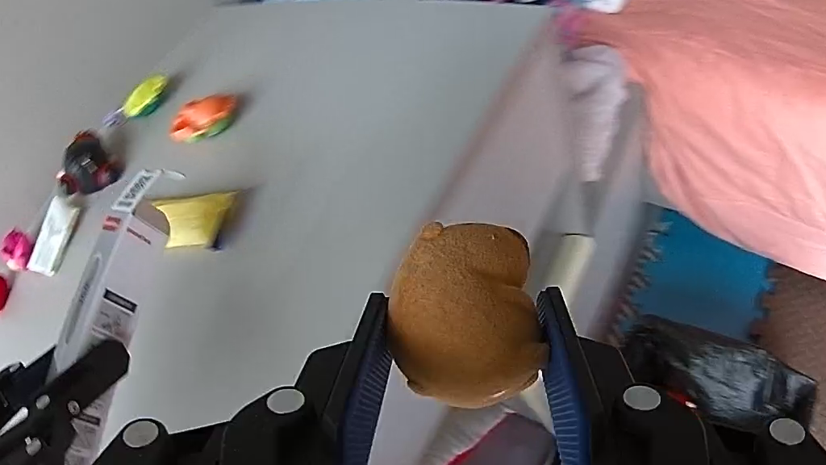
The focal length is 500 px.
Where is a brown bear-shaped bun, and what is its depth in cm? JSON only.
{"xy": [468, 343], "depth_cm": 10.3}
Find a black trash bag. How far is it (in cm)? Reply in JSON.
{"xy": [736, 383], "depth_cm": 62.2}
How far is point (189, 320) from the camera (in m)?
0.276
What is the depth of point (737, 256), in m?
0.930
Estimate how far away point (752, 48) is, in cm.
64.3
